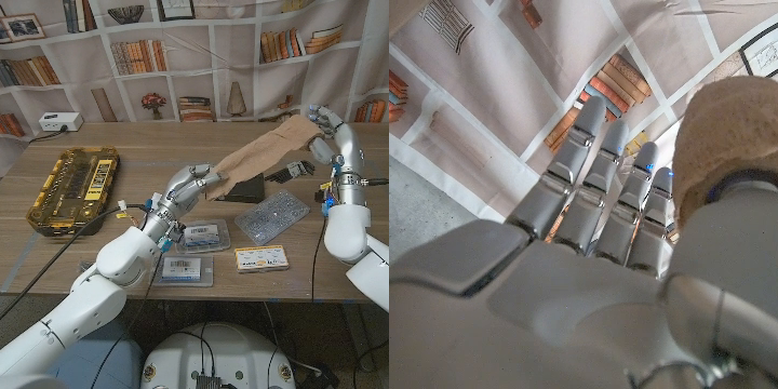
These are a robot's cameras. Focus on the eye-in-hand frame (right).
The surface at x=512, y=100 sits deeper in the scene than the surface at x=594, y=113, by 16.9 inches.
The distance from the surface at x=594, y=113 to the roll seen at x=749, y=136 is 3.4 inches.
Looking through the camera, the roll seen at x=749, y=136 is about 2.8 inches away.
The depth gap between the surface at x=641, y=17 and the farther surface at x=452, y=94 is 3.1 inches.
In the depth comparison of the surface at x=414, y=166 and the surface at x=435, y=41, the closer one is the surface at x=435, y=41.
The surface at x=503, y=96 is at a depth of 22.3 inches.
